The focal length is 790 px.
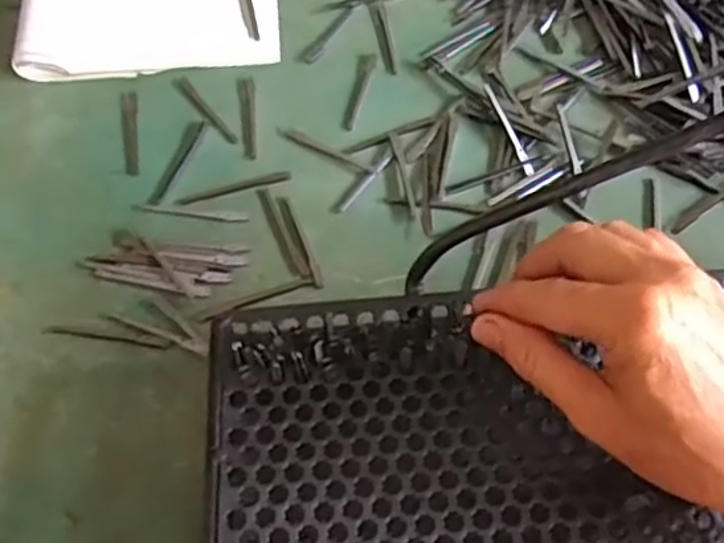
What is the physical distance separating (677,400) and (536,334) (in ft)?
0.197

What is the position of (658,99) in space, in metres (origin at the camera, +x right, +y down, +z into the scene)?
(0.189, -0.109, 0.491)

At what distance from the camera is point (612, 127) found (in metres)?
0.489

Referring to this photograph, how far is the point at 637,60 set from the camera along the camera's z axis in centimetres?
51.4

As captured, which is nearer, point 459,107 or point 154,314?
point 154,314

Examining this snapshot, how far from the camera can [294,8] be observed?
1.851 ft

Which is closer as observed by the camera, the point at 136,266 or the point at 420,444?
the point at 420,444

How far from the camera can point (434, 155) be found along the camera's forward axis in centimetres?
49.0

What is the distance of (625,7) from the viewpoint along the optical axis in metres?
0.530

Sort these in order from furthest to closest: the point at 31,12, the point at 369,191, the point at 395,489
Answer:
1. the point at 31,12
2. the point at 369,191
3. the point at 395,489

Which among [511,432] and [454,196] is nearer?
[511,432]

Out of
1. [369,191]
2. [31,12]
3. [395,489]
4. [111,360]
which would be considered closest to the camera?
[395,489]

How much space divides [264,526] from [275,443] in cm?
3.5

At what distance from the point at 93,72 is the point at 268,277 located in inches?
7.94

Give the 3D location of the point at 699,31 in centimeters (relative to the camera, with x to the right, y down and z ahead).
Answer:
(22.3, -15.9, 50.8)

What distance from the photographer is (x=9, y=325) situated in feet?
1.475

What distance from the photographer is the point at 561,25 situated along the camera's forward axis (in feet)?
1.773

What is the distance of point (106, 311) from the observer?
0.451 metres

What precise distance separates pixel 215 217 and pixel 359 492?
8.41 inches

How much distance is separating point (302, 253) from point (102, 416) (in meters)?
0.139

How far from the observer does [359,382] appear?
1.152 feet

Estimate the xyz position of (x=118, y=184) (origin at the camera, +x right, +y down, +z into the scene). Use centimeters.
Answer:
(-14.9, -5.3, 49.1)

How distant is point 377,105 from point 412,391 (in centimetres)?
23.2
